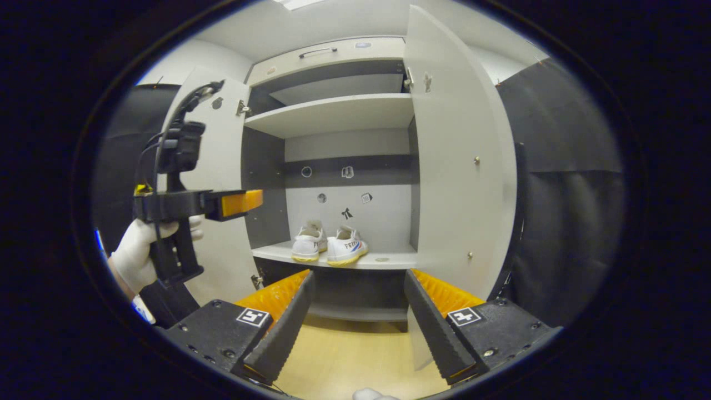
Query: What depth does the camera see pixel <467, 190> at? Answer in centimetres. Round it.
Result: In this image, the depth of pixel <467, 190> is roughly 16cm.
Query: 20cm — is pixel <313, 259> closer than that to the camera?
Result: No
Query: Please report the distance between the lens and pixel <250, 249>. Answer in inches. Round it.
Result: The estimated depth of pixel <250, 249> from the camera is 18in.
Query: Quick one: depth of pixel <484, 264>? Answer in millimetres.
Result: Measured from the camera, pixel <484, 264> is 117mm away.
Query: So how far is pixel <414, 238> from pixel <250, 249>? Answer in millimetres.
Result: From pixel <414, 238> to pixel <250, 249> it is 516mm.
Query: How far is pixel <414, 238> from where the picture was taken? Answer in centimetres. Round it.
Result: Relative to the camera, pixel <414, 238> sits at a depth of 55cm.
